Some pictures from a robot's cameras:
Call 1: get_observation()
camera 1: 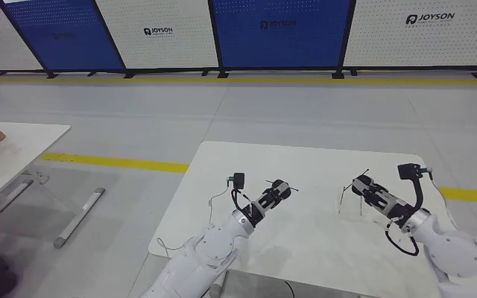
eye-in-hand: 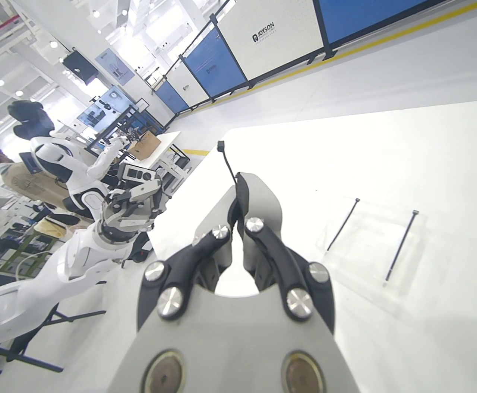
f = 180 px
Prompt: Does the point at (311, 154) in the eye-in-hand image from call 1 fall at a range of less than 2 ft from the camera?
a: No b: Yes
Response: b: Yes

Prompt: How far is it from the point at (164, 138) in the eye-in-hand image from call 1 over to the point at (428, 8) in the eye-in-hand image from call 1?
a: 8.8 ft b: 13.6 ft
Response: a: 8.8 ft

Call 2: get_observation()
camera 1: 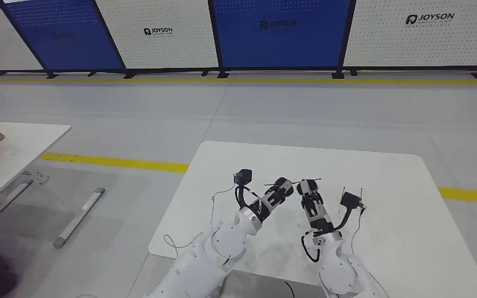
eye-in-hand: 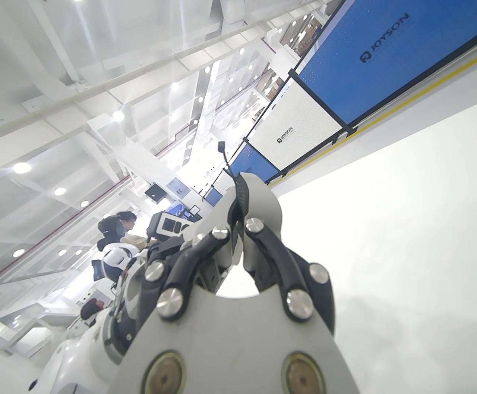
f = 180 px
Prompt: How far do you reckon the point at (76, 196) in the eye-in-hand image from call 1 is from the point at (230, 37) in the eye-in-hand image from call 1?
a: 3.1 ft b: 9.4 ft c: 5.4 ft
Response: b: 9.4 ft

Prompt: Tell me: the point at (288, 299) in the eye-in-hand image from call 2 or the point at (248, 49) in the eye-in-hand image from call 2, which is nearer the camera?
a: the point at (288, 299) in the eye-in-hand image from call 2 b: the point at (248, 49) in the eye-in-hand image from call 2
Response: a: the point at (288, 299) in the eye-in-hand image from call 2

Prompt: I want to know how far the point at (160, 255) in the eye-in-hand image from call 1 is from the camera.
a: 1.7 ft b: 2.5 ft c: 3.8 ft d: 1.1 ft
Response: a: 1.7 ft

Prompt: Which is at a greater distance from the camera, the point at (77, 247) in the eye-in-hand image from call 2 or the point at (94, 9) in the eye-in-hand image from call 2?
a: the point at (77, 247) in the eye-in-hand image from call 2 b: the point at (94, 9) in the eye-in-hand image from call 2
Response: a: the point at (77, 247) in the eye-in-hand image from call 2

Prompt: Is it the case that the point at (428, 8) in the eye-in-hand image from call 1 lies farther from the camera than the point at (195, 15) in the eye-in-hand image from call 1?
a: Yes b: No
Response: b: No

